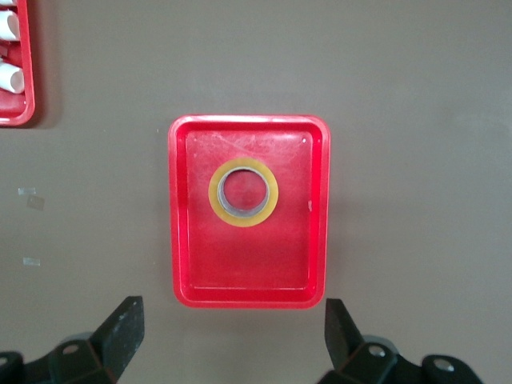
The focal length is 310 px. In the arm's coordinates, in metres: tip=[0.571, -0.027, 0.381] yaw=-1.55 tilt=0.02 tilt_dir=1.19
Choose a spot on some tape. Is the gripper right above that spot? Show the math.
Tape: at (238, 218)
Where the gripper would land: (254, 203)
Error right in the picture ≈ -0.024 m
Error up in the picture ≈ -0.016 m
Picture right, in the arm's axes = (cos(yaw), sin(yaw)) = (cos(-1.55), sin(-1.55)) = (0.021, -1.000)
Picture up, in the arm's axes = (-sin(yaw), cos(yaw)) = (1.000, 0.021)
Move = error right × picture right + error up × picture up = -0.024 × (0.021, -1.000) + (-0.016) × (1.000, 0.021) = (-0.017, 0.024) m
New position = tip + move = (0.571, -0.027) + (-0.017, 0.024) = (0.554, -0.003) m
Length of the move = √((-0.017)² + 0.024²) = 0.029 m
Lined up (within 0.02 m)? 0.029 ≥ 0.02, so no
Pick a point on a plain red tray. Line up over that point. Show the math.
Plain red tray: at (267, 264)
Where the gripper would land: (254, 203)
Error right in the picture ≈ 0.023 m
Error up in the picture ≈ -0.113 m
Picture right, in the arm's axes = (cos(yaw), sin(yaw)) = (cos(-1.55), sin(-1.55)) = (0.021, -1.000)
Picture up, in the arm's axes = (-sin(yaw), cos(yaw)) = (1.000, 0.021)
Move = error right × picture right + error up × picture up = 0.023 × (0.021, -1.000) + (-0.113) × (1.000, 0.021) = (-0.113, -0.025) m
New position = tip + move = (0.571, -0.027) + (-0.113, -0.025) = (0.458, -0.052) m
Length of the move = √((-0.113)² + (-0.025)²) = 0.116 m
Lined up before moving (within 0.02 m)? 0.116 ≥ 0.02, so no
